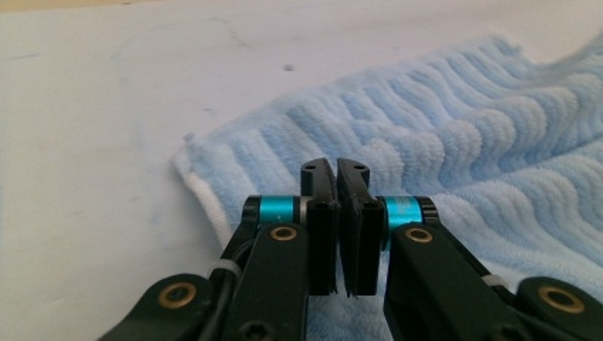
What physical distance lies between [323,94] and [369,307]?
4.70 inches

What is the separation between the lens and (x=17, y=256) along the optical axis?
11.0cm

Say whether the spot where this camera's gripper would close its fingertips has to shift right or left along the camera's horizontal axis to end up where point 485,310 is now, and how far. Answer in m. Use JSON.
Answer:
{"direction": "right", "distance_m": 0.021}

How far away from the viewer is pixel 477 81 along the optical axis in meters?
0.20

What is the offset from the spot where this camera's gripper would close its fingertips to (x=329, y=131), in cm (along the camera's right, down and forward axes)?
(0.4, -2.2, 4.4)

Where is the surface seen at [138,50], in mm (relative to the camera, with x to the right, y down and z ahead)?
(-97, -72, 183)

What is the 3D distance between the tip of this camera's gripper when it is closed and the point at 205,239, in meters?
0.05

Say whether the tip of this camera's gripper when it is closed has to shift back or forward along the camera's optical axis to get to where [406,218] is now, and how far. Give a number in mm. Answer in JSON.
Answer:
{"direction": "back", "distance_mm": 28}

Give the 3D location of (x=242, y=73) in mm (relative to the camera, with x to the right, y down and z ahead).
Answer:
(-35, -58, 183)

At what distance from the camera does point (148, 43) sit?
187mm

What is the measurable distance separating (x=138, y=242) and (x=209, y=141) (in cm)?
5.3

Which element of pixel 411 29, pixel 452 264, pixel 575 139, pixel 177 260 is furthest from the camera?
pixel 411 29

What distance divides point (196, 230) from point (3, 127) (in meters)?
0.11

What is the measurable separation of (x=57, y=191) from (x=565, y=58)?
1.103 feet

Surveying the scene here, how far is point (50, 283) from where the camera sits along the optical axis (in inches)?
4.19

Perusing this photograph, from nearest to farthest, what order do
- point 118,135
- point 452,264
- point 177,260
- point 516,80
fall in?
point 452,264, point 177,260, point 118,135, point 516,80

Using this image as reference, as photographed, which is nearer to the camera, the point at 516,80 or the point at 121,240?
the point at 121,240

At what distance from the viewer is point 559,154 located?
16.8 cm

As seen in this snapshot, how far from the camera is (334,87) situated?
0.18 metres

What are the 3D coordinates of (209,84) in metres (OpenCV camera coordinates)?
(-0.052, -0.049, 0.174)

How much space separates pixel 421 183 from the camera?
14.8cm

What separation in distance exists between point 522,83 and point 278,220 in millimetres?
212

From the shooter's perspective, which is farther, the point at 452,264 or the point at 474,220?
the point at 474,220

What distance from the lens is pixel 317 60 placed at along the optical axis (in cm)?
20.0

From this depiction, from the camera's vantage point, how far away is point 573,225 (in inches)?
5.49

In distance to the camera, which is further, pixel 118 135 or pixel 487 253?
pixel 118 135

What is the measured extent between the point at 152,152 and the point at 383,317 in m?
0.12
